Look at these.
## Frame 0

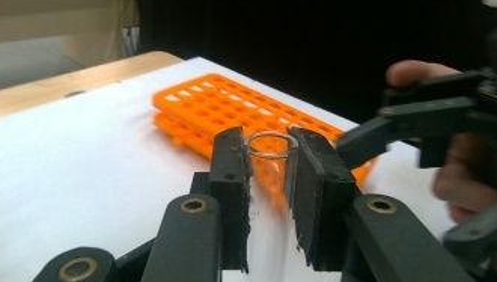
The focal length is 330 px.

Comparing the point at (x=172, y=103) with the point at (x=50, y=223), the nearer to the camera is the point at (x=50, y=223).
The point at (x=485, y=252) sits 12.9 cm from the camera.
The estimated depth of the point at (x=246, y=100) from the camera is 41.1 cm.
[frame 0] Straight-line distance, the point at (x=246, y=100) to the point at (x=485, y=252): 31.3 cm.
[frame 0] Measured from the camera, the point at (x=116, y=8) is 171.0 cm away.
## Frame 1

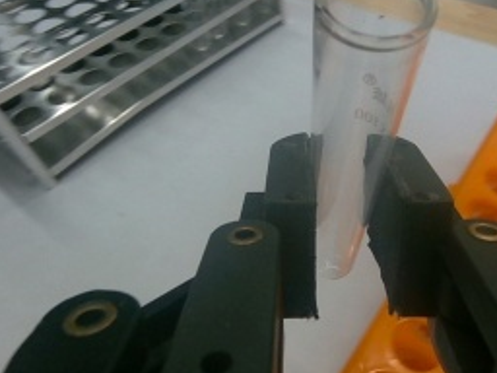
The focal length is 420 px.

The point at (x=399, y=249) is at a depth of 7.8 cm.
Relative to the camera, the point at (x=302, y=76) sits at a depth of 33.2 cm.
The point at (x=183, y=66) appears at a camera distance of 33.0 cm.
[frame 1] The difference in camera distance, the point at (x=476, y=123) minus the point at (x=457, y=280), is 20.2 cm.
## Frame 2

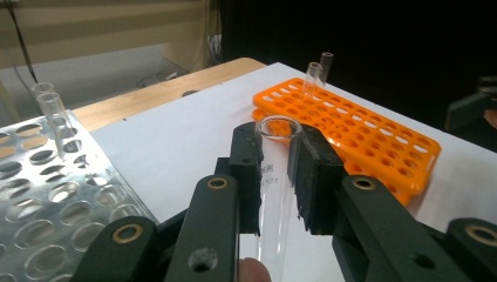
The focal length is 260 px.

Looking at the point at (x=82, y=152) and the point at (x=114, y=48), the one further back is the point at (x=114, y=48).
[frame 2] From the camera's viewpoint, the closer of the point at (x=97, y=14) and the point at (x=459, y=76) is the point at (x=459, y=76).
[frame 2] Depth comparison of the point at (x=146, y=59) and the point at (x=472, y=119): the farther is the point at (x=146, y=59).
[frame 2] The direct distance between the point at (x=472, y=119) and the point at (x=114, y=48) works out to 164.7 cm.
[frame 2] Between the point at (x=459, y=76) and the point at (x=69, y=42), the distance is 170.2 cm.
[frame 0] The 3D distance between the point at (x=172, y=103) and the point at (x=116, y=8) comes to 161.5 cm.
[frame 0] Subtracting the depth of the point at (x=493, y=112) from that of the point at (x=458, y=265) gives -13.3 cm.
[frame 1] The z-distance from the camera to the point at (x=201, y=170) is 28.4 cm.
